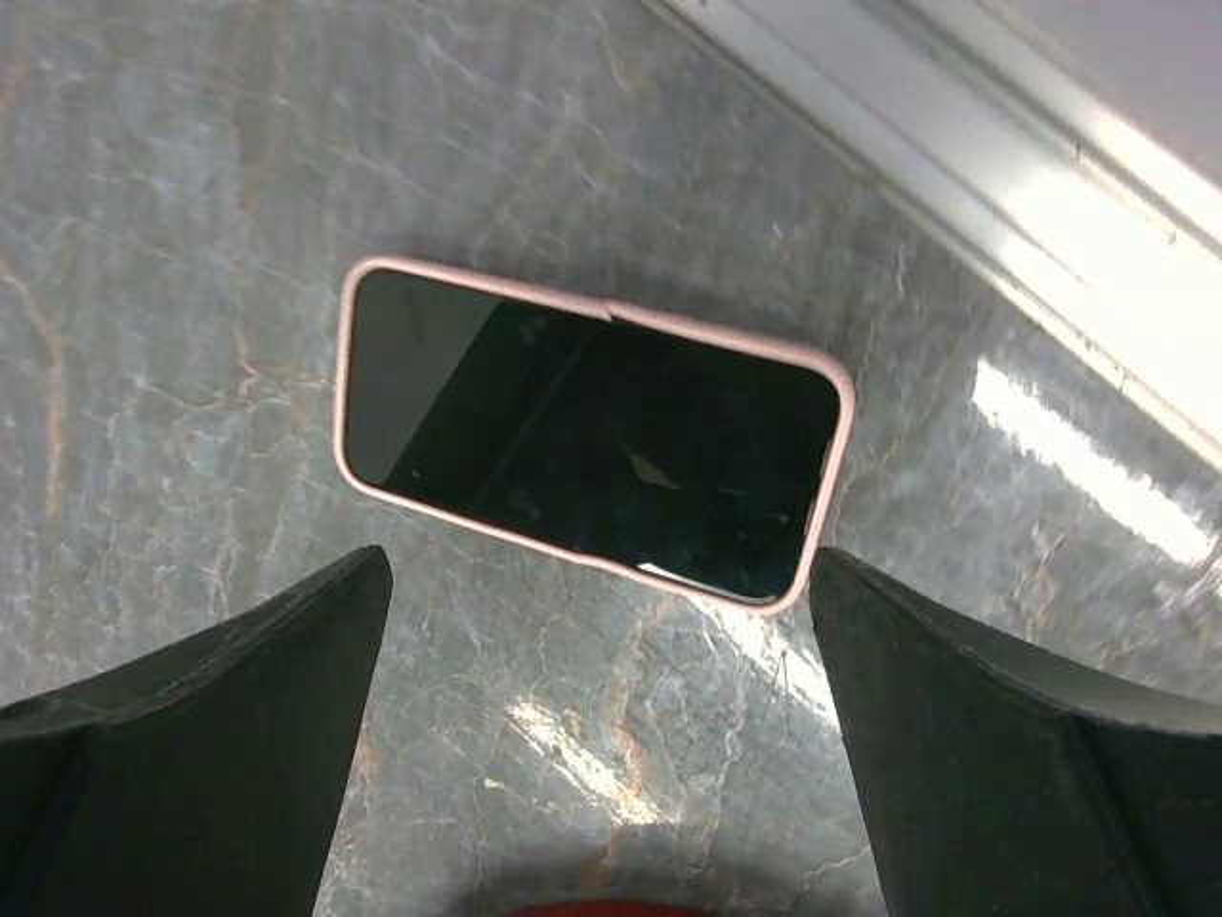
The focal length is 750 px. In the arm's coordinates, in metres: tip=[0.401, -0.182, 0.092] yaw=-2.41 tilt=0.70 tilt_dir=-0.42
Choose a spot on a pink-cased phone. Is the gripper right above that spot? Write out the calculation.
Pink-cased phone: at (732, 339)
Going straight down, the gripper lands at: (673, 483)
Error right in the image ≈ 0.016 m
Error up in the image ≈ 0.040 m
Image right, in the arm's axes = (cos(yaw), sin(yaw)) = (cos(-2.41), sin(-2.41)) = (-0.744, -0.668)
Image up, in the arm's axes = (-sin(yaw), cos(yaw)) = (0.668, -0.744)
Move = error right × image right + error up × image up = 0.016 × (-0.744, -0.668) + 0.040 × (0.668, -0.744) = (0.015, -0.040) m
New position = tip + move = (0.401, -0.182) + (0.015, -0.040) = (0.416, -0.222) m
Length of the move = √(0.015² + (-0.040)²) = 0.043 m
Lined up (within 0.02 m)? 0.043 ≥ 0.02, so no
